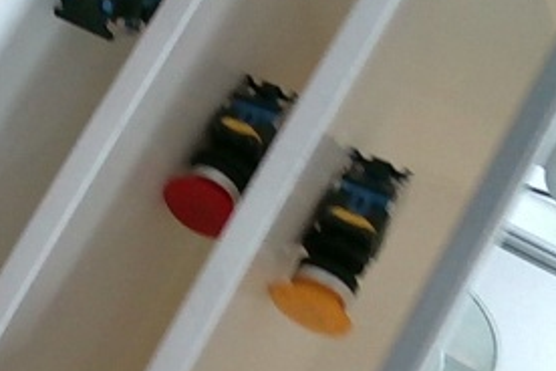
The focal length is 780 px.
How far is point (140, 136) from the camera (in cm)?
30.6
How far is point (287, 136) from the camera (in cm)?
26.6
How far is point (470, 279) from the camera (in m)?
0.232
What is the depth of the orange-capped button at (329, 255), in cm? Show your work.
Actual span ≈ 8.3 cm
Opposite edges: (303, 325), (367, 158)
Span in the image = √((367 − 303)² + (325 − 158)²) = 179 px
Distance = focal length × actual span ÷ span in the image = 780 × 8.3 ÷ 179 = 36.2 cm
